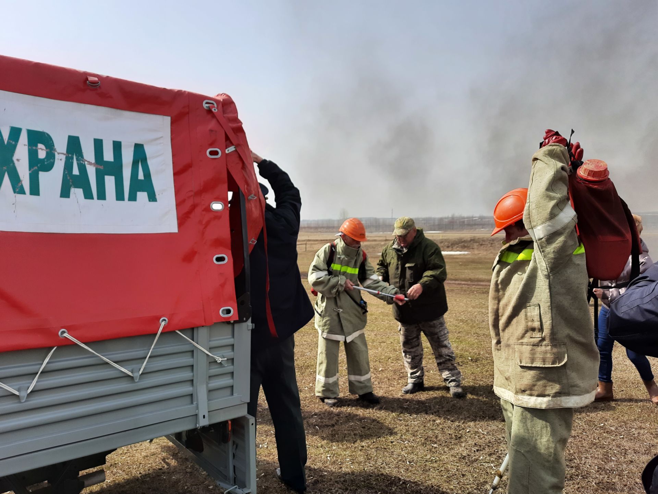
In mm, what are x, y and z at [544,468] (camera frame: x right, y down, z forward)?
(1162, 1190, 2334)

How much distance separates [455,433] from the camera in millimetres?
4160

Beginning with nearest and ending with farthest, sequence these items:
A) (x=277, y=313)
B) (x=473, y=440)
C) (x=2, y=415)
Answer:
(x=2, y=415) → (x=277, y=313) → (x=473, y=440)

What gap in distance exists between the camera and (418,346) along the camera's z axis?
538 cm

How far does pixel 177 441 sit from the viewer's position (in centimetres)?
304

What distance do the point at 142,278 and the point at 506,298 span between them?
6.55ft

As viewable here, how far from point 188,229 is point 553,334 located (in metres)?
2.02

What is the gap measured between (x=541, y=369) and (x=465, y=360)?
13.8 feet

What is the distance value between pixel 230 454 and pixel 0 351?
134 centimetres

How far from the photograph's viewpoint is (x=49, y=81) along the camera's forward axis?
1841 mm

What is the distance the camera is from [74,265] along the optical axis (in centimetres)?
185

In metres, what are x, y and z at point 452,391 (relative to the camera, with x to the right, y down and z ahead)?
(1.45, 1.69, 5.07)

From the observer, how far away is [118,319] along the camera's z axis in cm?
192

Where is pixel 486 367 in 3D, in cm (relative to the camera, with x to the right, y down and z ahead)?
(219, 168, 604)

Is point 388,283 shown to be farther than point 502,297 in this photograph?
Yes

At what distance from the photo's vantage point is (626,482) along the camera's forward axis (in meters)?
3.29

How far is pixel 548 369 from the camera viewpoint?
7.75 ft

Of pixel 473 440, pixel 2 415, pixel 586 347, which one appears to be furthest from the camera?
pixel 473 440

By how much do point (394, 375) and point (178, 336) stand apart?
429 centimetres

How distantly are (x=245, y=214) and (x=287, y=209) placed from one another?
597 millimetres

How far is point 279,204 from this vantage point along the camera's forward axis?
3.03 meters

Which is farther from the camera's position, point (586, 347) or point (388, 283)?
point (388, 283)

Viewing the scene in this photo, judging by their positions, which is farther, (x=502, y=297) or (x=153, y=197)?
(x=502, y=297)
